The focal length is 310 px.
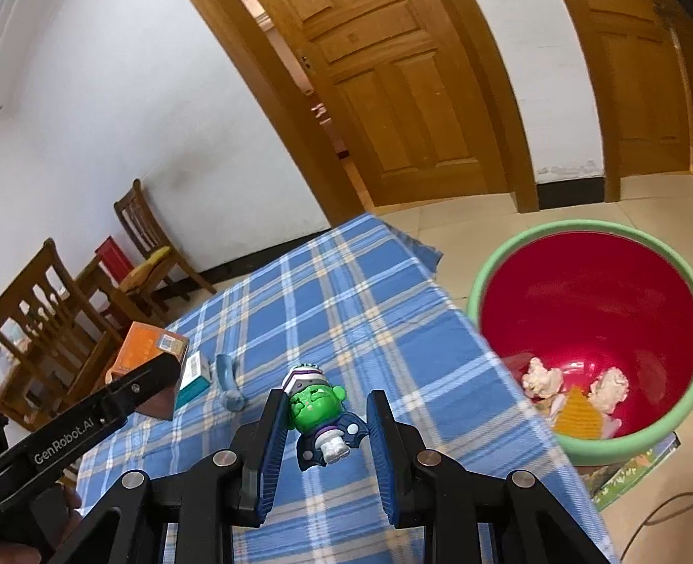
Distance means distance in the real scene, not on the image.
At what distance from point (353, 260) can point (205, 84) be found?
1321mm

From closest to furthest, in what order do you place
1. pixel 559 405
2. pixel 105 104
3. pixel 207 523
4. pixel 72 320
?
pixel 207 523
pixel 559 405
pixel 72 320
pixel 105 104

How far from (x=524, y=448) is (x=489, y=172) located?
1.467 metres

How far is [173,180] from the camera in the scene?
1.517 metres

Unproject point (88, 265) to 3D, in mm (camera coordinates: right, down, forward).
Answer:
(-1122, -110, 1029)

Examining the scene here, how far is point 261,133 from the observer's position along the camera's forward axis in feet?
4.142

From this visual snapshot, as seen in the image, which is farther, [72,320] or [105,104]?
[105,104]

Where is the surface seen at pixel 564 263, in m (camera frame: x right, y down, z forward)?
(0.246, -0.029, 0.292)

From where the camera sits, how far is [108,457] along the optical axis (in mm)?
277

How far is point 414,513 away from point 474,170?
156.6 centimetres

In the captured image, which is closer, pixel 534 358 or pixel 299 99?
pixel 534 358

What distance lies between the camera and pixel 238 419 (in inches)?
9.89

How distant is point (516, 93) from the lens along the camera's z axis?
2.900 ft

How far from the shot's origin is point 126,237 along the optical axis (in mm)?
1862

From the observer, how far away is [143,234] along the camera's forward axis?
170.7 cm

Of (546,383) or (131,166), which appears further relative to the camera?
(131,166)

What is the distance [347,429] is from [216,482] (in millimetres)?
61

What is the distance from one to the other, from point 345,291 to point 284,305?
0.080m

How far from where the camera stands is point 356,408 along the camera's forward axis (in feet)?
0.701

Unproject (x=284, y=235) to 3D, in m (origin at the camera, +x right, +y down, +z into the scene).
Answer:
(-0.329, -0.251, 1.655)

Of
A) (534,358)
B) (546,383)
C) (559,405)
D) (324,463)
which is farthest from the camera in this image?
(534,358)

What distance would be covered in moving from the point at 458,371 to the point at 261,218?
155.4 cm

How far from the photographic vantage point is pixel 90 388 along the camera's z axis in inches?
31.86
